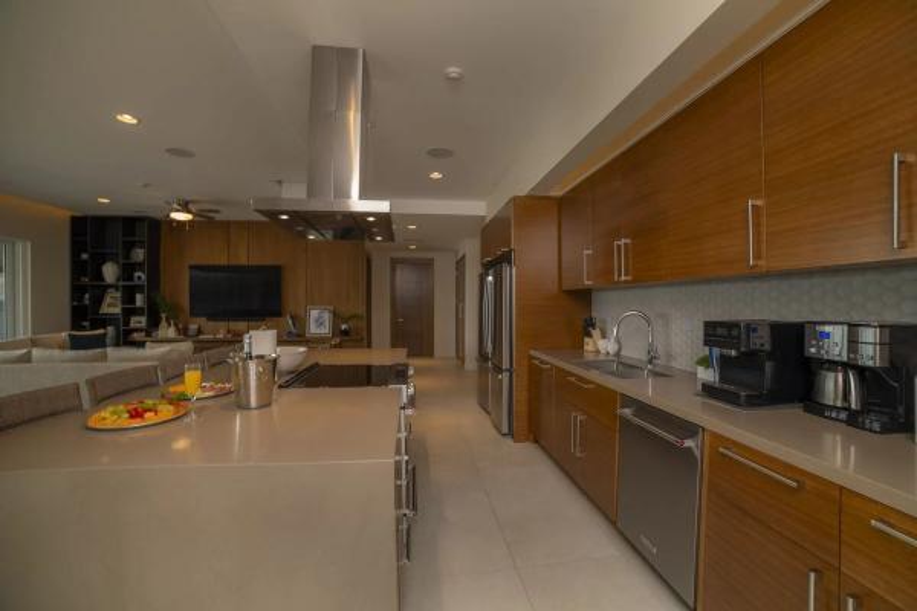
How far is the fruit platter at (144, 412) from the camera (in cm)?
144.7
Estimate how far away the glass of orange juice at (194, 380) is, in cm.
183.4
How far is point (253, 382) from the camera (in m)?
1.647
